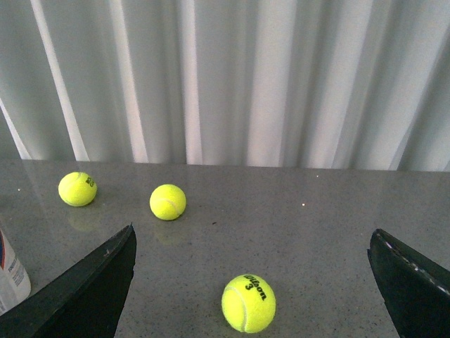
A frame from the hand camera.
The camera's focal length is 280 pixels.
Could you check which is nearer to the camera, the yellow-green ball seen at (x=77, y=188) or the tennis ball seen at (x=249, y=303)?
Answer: Of the two, the yellow-green ball seen at (x=77, y=188) and the tennis ball seen at (x=249, y=303), the one nearest the camera is the tennis ball.
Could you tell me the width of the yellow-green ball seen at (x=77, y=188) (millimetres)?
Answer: The width of the yellow-green ball seen at (x=77, y=188) is 70 mm.
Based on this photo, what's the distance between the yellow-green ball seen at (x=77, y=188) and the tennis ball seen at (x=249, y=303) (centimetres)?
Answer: The tennis ball seen at (x=249, y=303) lies at a distance from the yellow-green ball seen at (x=77, y=188) of about 40.0 cm.
